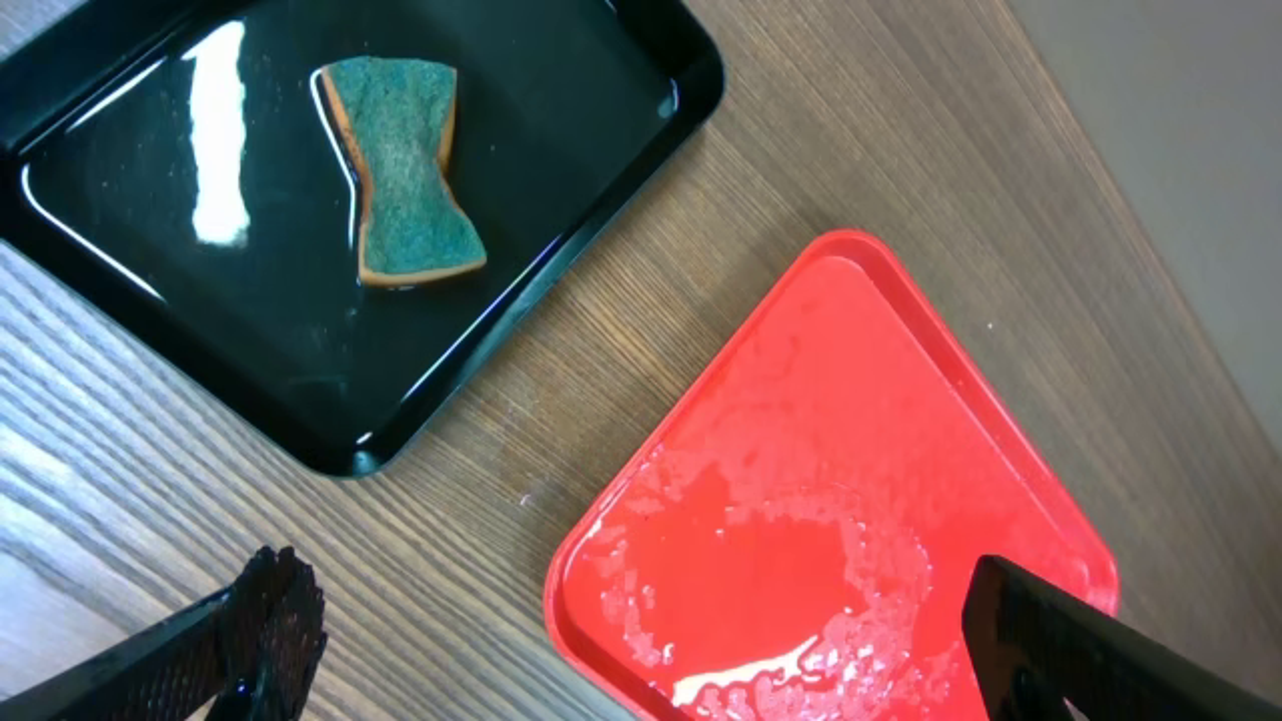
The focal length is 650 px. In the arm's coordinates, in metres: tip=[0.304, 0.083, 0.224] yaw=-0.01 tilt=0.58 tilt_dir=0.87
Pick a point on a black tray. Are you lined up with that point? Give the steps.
Black tray: at (335, 359)
Spot straight below the gripper: (448, 421)
Gap right in the image: about -0.050 m
Gap up in the image: about 0.030 m
Image right, in the arm's axes = (cos(yaw), sin(yaw)) = (cos(-0.01), sin(-0.01)) = (1.000, -0.010)
Image up, in the arm's axes = (-sin(yaw), cos(yaw)) = (0.010, 1.000)
Move = gap right * image right + gap up * image up = -0.050 * (1.000, -0.010) + 0.030 * (0.010, 1.000) = (-0.050, 0.030) m
Goal = tip + move = (0.304, 0.083) + (-0.050, 0.030) = (0.254, 0.113) m
Distance to move = sqrt((-0.050)^2 + 0.030^2) = 0.058 m
Lined up (within 0.02 m)? 0.058 >= 0.02, so no
